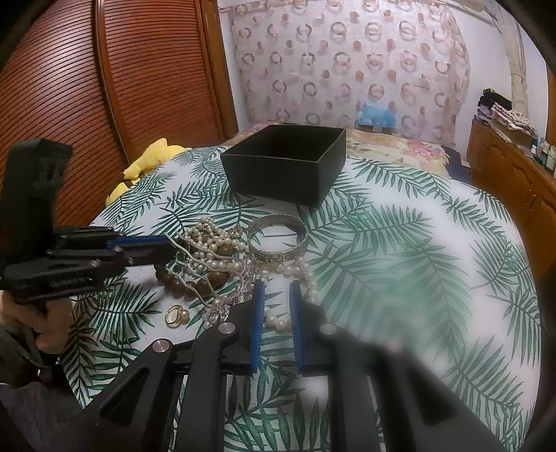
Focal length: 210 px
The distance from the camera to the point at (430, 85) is 114.7 centimetres.
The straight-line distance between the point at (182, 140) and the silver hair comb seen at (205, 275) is 115.1 centimetres.
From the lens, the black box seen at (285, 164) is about 21.1 centimetres away.
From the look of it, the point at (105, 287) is 18.8 centimetres from the camera.
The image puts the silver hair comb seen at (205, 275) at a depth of 18.1 centimetres.
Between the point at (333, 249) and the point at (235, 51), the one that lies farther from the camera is the point at (235, 51).
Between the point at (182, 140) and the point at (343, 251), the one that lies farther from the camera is the point at (182, 140).
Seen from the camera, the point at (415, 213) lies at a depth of 20.8 centimetres.
